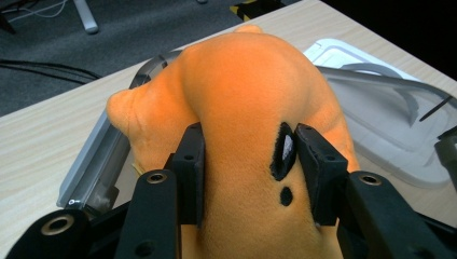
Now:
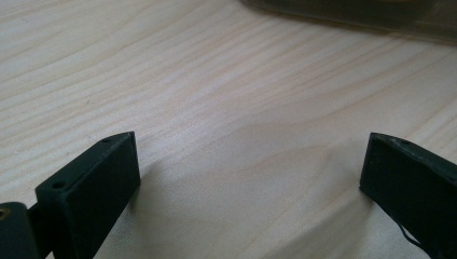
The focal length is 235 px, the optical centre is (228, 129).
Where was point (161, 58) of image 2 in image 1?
out of view
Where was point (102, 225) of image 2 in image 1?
on the gripper
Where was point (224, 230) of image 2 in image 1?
out of view
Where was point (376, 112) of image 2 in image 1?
out of view
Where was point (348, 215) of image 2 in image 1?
out of view
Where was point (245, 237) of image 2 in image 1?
out of view
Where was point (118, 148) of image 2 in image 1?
on the gripper
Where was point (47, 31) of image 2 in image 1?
out of view
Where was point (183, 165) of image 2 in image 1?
out of view
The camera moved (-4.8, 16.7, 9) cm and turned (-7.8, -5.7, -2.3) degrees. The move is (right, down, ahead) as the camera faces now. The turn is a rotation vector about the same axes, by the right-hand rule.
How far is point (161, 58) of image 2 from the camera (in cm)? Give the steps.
Match in image 1: out of view, so can't triangulate
Depth ≈ 13.1 cm
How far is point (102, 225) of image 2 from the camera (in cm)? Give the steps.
Match in image 1: it moves with the camera, so can't triangulate
Depth ≈ 6.7 cm
